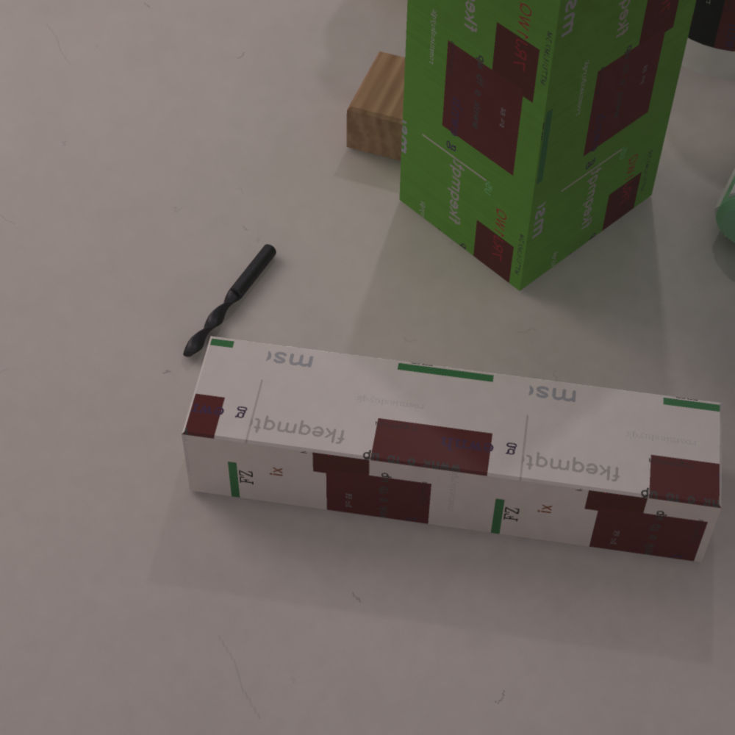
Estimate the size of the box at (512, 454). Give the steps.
True size ≈ 17.2 cm
Opposite edges: (189, 410), (721, 483)
Size in pixels = √((721 - 189)² + (483 - 410)²) = 537 px
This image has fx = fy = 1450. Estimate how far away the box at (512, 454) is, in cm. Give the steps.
Distance = focal length × true size / size in pixels = 1450 × 17.2 / 537 = 46.4 cm
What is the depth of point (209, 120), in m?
0.611
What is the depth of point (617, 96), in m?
0.512
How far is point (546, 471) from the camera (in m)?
0.459
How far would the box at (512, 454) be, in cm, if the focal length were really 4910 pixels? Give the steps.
Distance = focal length × true size / size in pixels = 4910 × 17.2 / 537 = 157.3 cm
